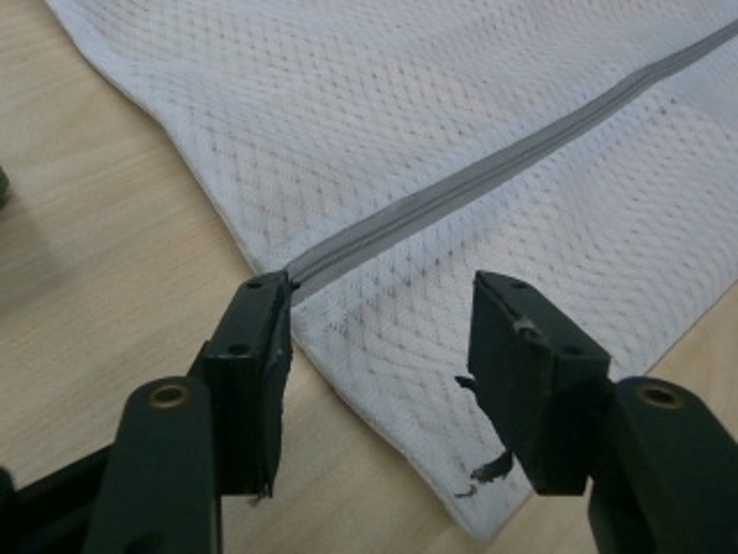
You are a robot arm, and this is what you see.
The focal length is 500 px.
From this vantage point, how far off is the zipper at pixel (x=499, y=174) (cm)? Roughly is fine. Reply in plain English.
The zipper at pixel (x=499, y=174) sits about 19 centimetres away.
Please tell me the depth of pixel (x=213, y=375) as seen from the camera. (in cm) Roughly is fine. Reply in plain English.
It's 7 centimetres away.
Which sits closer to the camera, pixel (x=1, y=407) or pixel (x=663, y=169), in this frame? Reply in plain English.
The nearer one is pixel (x=1, y=407).
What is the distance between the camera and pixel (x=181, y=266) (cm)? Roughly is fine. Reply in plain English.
I'd estimate 14 centimetres.
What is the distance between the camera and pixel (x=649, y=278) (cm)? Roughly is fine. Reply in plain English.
18 centimetres from the camera.
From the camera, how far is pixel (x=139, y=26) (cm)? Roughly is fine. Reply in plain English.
That's 20 centimetres.
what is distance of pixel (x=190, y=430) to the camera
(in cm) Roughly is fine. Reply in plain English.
That's 6 centimetres.
